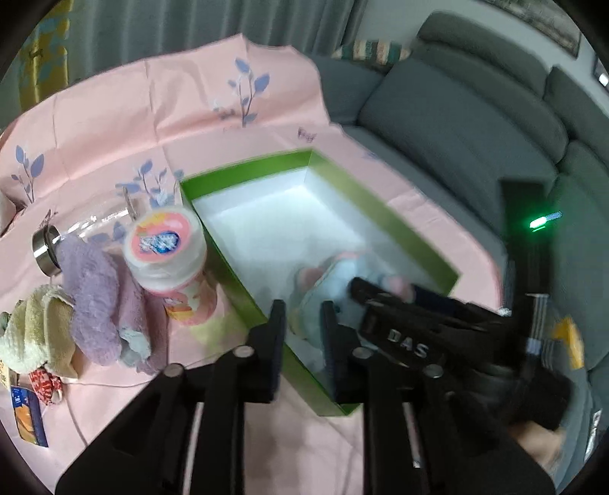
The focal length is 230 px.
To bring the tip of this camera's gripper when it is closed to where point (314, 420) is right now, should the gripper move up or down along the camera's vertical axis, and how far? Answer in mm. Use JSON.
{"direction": "down", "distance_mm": 116}

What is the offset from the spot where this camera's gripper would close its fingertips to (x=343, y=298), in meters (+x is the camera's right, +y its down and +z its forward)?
(0.026, -0.002, 0.023)

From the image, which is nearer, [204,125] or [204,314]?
[204,314]

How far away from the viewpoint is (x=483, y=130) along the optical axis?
1.548 feet

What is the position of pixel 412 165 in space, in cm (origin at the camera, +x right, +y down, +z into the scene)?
(32.0, -25.2, 61.4)

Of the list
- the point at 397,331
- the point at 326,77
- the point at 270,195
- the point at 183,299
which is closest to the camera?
the point at 397,331

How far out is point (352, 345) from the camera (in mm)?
84

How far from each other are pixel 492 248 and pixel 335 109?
624 millimetres

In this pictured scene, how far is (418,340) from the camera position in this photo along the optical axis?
88mm

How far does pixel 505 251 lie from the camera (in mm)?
480

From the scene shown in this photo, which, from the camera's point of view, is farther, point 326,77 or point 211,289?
point 326,77

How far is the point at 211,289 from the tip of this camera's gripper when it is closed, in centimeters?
11.7

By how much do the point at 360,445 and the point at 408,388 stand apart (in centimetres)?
16.3

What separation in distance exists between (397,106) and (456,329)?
0.752 meters

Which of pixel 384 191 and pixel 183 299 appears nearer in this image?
pixel 183 299

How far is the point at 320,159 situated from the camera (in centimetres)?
32.3

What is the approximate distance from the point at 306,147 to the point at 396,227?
0.312m

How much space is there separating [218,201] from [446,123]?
2.173 feet

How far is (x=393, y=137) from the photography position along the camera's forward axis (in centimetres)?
63.4

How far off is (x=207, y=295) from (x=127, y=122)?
453 mm

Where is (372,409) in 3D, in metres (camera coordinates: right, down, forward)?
(0.018, 0.044, 0.051)

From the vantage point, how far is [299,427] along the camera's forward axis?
0.528 ft

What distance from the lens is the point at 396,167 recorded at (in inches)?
22.05

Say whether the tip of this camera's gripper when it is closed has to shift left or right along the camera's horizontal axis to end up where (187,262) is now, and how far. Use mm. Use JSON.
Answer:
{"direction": "left", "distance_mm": 75}

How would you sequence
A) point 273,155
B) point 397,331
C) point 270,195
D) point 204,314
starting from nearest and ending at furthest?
point 397,331
point 204,314
point 273,155
point 270,195

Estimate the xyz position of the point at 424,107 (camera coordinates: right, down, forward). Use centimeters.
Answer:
(37.0, -43.9, 55.7)

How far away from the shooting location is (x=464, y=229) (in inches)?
17.64
